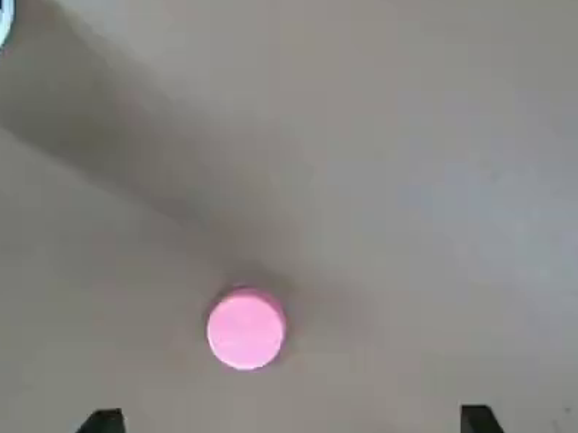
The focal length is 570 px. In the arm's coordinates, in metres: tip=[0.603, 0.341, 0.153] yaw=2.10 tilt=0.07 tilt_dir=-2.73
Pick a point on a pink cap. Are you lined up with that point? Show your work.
Pink cap: pixel (247, 330)
Going straight down, the gripper lands at: (311, 302)
Error right in the picture ~ -0.033 m
Error up in the picture ~ -0.013 m
Picture right, in the arm's axes = (cos(yaw), sin(yaw)) = (cos(2.10), sin(2.10)) = (-0.505, 0.863)
Picture up, in the arm's axes = (-sin(yaw), cos(yaw)) = (-0.863, -0.505)
Move = error right * picture right + error up * picture up = -0.033 * (-0.505, 0.863) + (-0.013) * (-0.863, -0.505) = (0.028, -0.022) m
Target = tip + move = (0.603, 0.341) + (0.028, -0.022) = (0.631, 0.319) m
Distance to move = sqrt(0.028**2 + (-0.022)**2) = 0.036 m
Lined up (within 0.02 m)? 0.036 >= 0.02, so no
